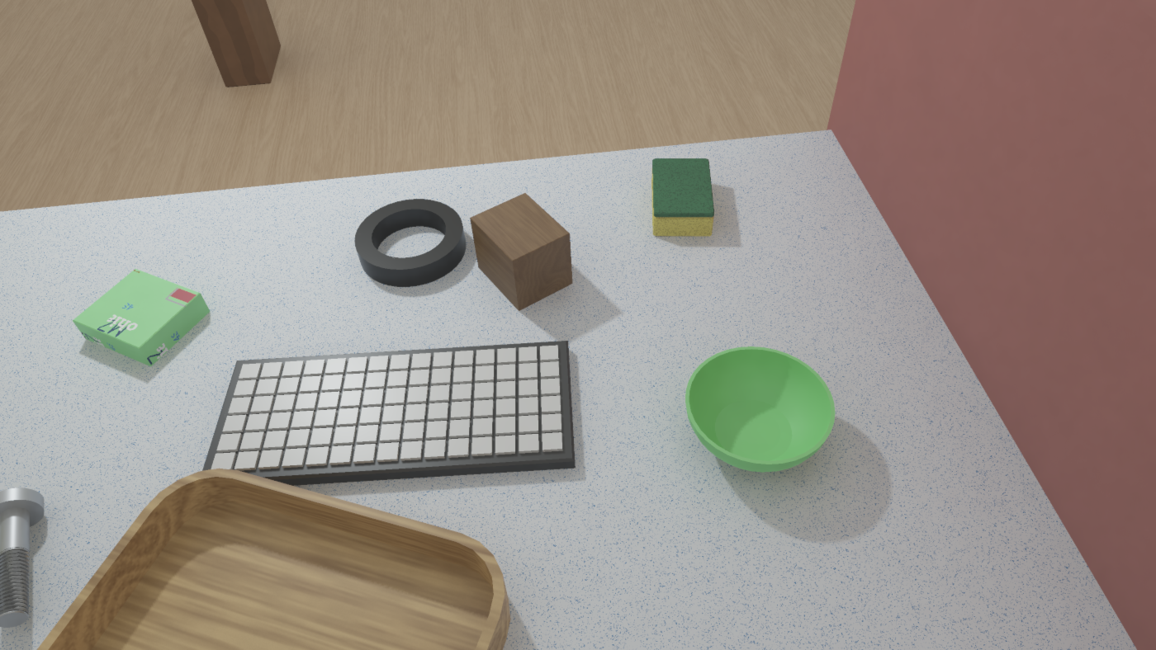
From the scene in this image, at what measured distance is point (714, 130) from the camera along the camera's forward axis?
201.5 cm

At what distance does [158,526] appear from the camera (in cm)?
60.5

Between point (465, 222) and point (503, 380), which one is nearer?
point (503, 380)

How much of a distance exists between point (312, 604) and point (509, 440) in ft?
0.617

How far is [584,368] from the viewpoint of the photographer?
72.6cm

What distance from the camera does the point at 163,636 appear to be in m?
0.568

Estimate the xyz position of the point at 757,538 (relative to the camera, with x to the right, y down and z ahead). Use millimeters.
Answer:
(135, 161, 607)

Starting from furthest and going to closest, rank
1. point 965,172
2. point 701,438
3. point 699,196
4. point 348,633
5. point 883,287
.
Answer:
point 699,196
point 883,287
point 965,172
point 701,438
point 348,633

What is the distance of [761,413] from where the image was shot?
68.0cm

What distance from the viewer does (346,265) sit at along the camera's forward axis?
831 mm

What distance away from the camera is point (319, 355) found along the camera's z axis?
72.8cm

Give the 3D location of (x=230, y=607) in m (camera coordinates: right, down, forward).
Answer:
(-0.250, 0.204, 0.581)

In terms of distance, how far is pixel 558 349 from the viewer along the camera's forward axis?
723 mm

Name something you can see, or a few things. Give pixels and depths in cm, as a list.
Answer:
- sponge (682,197): 83.5 cm
- keyboard (398,414): 67.6 cm

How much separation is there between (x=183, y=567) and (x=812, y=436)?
493 millimetres

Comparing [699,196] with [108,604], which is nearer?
[108,604]

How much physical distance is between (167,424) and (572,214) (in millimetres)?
443

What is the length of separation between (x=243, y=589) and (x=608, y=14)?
2209mm
